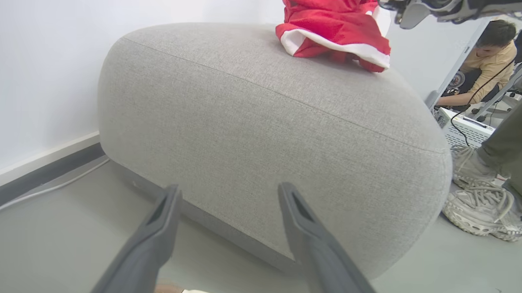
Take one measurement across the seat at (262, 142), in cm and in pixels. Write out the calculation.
True size ≈ 52.6 cm
Endpoints: (98, 82), (441, 208)
Size in the image = √((441 − 98)² + (208 − 82)²) = 365 px
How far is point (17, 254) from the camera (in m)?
0.38
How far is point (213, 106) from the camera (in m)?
0.32
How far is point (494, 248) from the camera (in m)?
0.67
